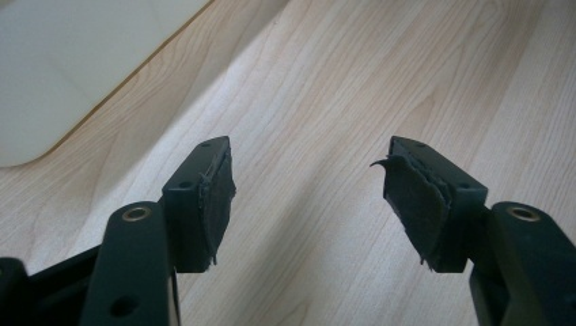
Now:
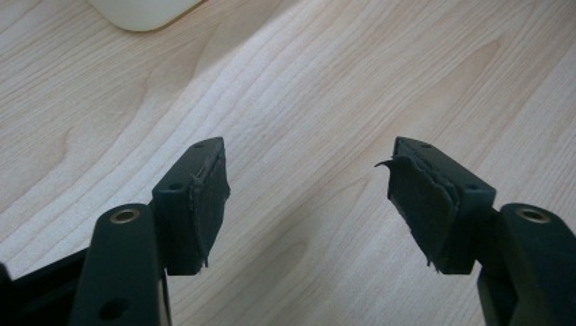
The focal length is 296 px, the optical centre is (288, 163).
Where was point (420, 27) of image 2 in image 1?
[347, 96]
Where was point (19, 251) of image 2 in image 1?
out of view
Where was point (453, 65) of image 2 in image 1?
[387, 137]
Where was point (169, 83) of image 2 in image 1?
[62, 224]
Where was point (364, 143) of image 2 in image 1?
[300, 256]
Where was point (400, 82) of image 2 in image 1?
[331, 169]
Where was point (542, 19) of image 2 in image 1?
[473, 64]
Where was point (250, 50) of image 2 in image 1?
[156, 163]
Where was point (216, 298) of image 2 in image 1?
out of view
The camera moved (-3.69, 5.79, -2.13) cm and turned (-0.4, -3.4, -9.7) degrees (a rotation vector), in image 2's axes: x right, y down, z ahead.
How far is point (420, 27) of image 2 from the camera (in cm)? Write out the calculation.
Same point in image 1: (347, 96)
Lens distortion: small
With the camera's turn undone = (347, 96) rotated by (0.4, 3.4, 9.7) degrees = (376, 105)
Shift in y = 105 − 27 = 78 px
Pixels from centre = 105 − 163 = -58 px
Depth = (focal length × move down − pixels from centre × move ahead) / shift = (296 × 5.79 − (-58) × (-2.13)) / 78 = (1713.84 − 123.54) / 78 = 1590.3 / 78 = 20.4 cm
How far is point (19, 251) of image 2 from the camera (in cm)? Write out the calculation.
Same point in image 1: out of view, so can't triangulate
Estimated depth ≈ 13.8 cm
